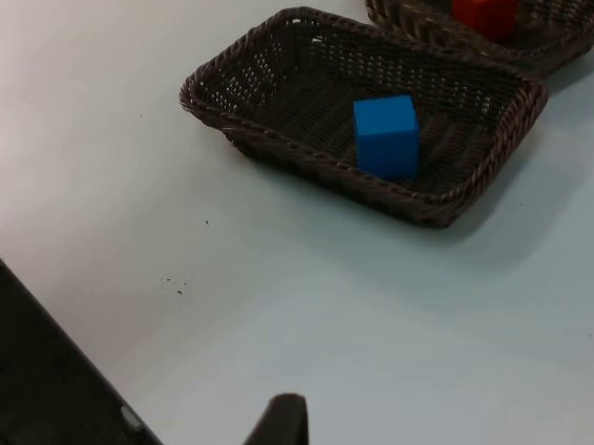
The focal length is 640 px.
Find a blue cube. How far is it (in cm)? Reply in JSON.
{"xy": [385, 121], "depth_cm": 53.5}
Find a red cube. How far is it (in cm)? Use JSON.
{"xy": [488, 13], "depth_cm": 65.9}
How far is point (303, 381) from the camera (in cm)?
44.7
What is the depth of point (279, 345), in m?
0.47
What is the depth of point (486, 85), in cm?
58.3
